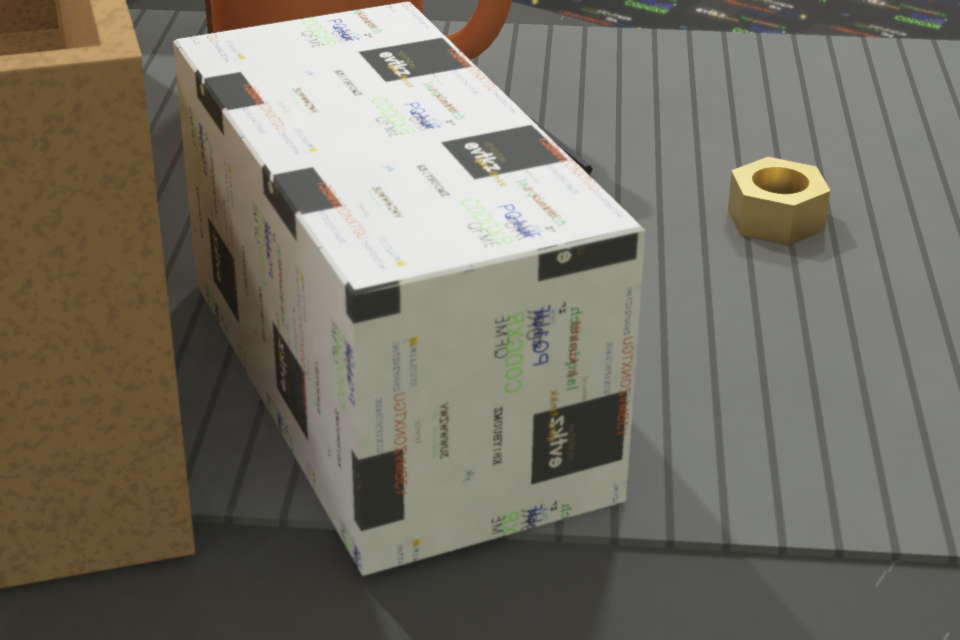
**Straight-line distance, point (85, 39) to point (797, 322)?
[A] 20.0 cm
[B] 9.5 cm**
[A] 20.0 cm

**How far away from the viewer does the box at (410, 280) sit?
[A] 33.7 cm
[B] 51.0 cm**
[A] 33.7 cm

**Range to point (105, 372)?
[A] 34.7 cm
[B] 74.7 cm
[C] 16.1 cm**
[A] 34.7 cm

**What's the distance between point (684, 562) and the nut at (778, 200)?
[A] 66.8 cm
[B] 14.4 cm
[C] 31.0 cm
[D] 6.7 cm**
[B] 14.4 cm

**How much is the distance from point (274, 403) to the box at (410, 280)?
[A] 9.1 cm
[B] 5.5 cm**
[A] 9.1 cm

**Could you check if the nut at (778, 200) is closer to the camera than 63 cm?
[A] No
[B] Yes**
[B] Yes

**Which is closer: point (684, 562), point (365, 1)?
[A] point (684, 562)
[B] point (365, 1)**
[A] point (684, 562)

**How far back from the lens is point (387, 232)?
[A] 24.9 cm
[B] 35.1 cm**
[B] 35.1 cm

